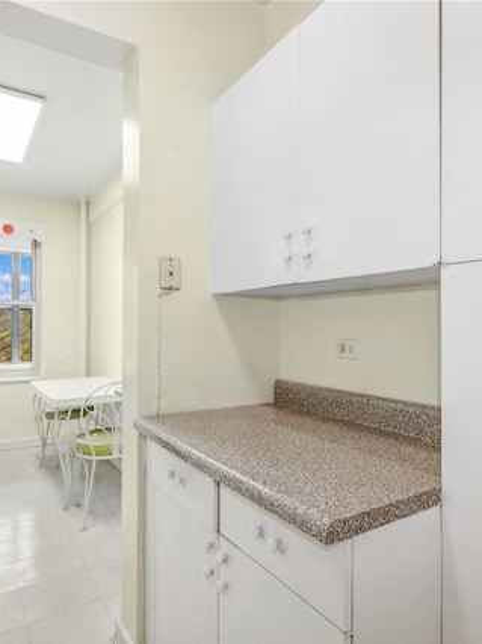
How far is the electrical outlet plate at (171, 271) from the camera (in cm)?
163.8
